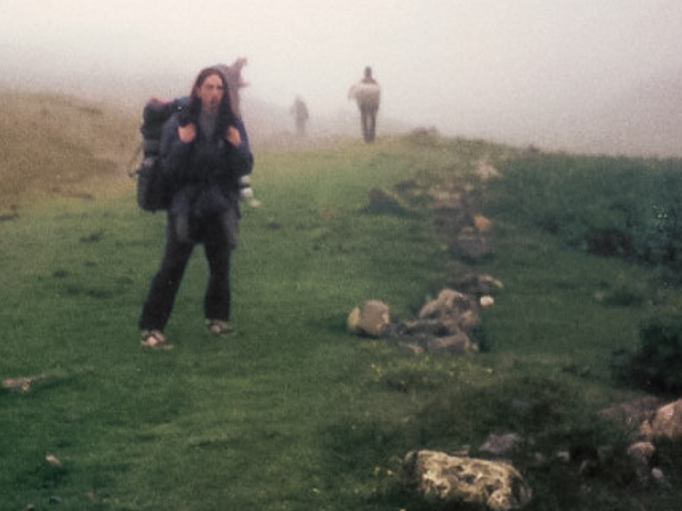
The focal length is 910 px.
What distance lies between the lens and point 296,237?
15.2m

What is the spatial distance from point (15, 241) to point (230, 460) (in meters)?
8.53

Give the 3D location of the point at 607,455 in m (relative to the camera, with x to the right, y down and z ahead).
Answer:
(1.98, 1.50, 7.15)

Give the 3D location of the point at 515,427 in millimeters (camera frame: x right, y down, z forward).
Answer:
(1434, 1430, 7878)

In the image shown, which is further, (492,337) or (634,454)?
(492,337)

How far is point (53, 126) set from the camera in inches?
944

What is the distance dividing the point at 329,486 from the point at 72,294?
19.6ft

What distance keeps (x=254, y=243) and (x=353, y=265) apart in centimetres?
193

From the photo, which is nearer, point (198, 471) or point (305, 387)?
point (198, 471)

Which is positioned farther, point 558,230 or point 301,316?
point 558,230

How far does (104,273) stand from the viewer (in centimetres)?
1264

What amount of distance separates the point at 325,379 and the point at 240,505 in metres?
2.70

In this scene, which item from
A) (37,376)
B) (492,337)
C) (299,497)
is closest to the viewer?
(299,497)

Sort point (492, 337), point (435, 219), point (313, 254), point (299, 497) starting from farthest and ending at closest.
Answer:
point (435, 219) > point (313, 254) > point (492, 337) > point (299, 497)

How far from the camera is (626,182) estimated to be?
18.6 metres

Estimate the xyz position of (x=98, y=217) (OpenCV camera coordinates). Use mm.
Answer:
(-4391, -674, 16122)

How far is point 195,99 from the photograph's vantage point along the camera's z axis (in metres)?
9.35

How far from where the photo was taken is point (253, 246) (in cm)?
1452

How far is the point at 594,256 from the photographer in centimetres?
1513

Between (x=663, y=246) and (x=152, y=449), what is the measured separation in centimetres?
989

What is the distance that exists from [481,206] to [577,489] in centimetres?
1122

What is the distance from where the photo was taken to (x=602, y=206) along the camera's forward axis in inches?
663

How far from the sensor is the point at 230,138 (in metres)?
9.47
